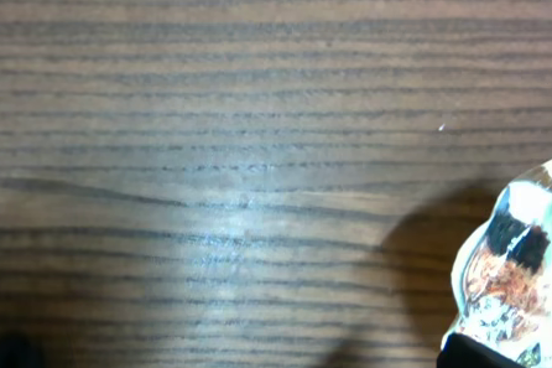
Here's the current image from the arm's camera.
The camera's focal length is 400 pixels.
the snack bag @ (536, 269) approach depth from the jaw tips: 0.022m
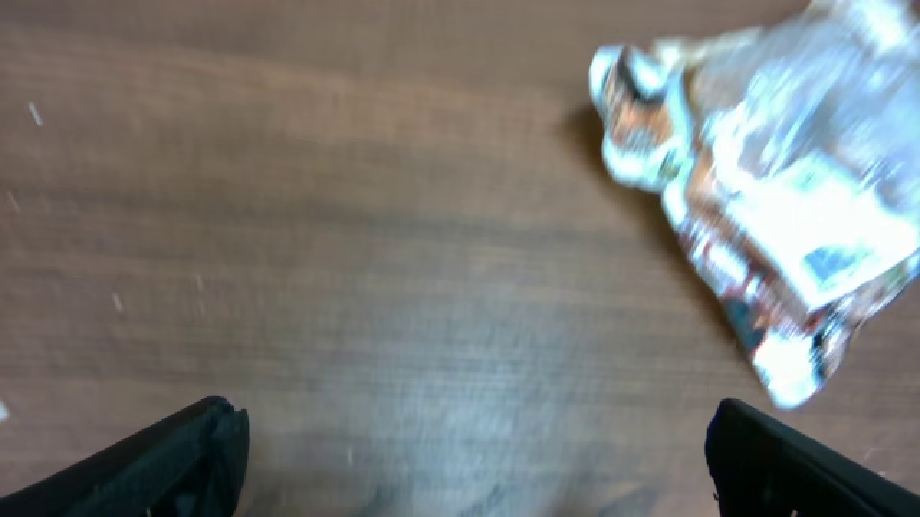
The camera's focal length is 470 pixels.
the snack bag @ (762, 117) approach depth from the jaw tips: 0.122m
